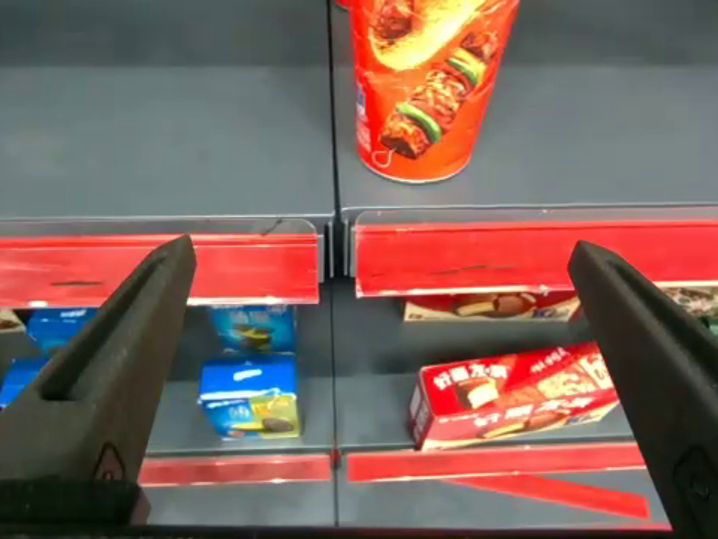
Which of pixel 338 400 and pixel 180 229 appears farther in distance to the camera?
pixel 338 400

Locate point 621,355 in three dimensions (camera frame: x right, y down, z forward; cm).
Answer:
(5.5, 1.8, 10.3)

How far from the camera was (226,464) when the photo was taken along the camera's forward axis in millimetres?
566

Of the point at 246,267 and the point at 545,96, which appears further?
the point at 545,96

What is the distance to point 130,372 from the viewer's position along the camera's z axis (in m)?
0.09

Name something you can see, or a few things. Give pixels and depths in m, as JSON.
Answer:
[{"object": "red can", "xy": [427, 90], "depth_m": 0.229}]

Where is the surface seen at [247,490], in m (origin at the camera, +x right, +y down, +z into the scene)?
(-0.136, 0.270, 0.590)

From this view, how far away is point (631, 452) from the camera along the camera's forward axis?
59.3 centimetres

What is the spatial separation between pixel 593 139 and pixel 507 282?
0.11 meters

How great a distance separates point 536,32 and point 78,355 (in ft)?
1.29

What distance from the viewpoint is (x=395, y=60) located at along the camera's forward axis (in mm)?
221

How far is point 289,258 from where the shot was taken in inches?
10.09

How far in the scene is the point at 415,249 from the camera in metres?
0.26

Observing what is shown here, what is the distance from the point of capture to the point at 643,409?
9.4 cm

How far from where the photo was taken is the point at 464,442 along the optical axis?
22.39 inches

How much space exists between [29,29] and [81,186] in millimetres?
193

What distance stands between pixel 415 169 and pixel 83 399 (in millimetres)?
214

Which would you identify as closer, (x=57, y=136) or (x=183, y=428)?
(x=57, y=136)
